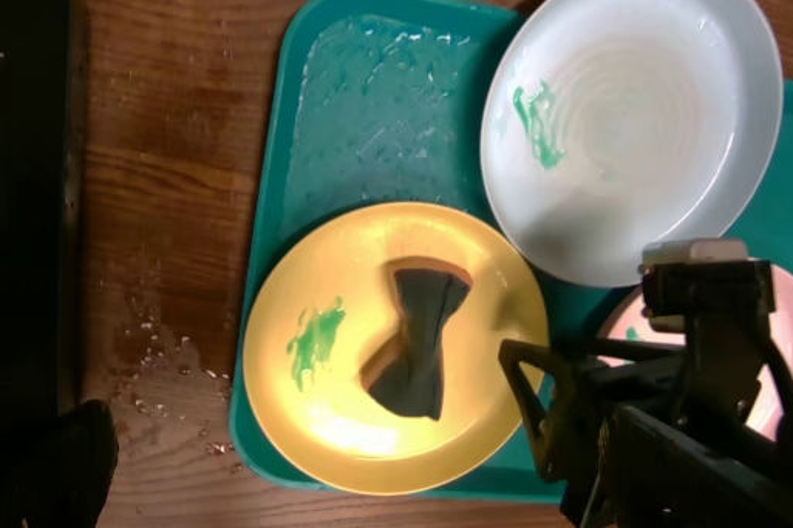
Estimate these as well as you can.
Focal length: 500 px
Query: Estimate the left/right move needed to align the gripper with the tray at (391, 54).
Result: right by 0.7 inches
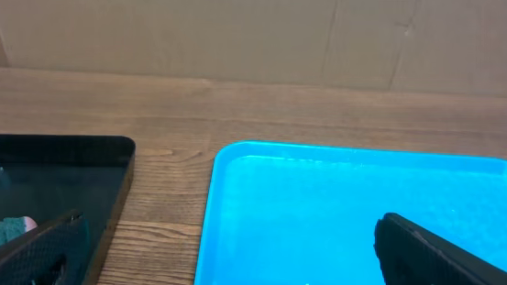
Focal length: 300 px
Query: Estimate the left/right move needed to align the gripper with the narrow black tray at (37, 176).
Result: left by 8.9 inches
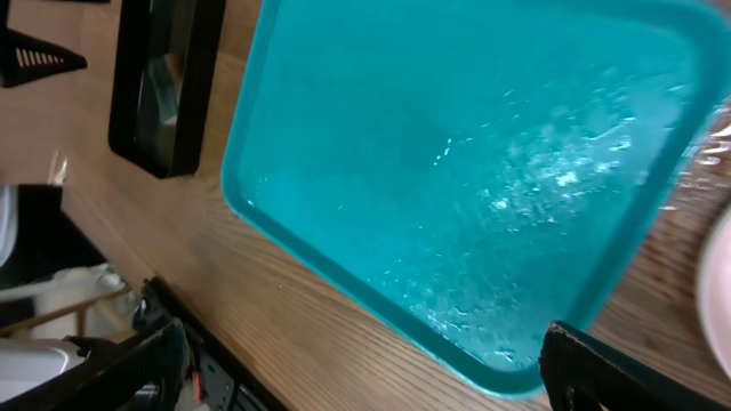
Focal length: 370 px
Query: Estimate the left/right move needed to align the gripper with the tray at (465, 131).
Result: right by 3.3 inches
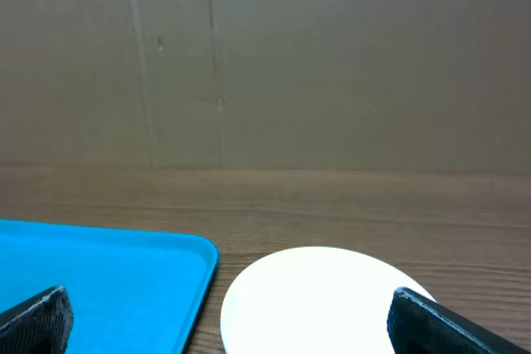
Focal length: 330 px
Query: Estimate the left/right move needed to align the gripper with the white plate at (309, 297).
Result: right by 3.1 inches
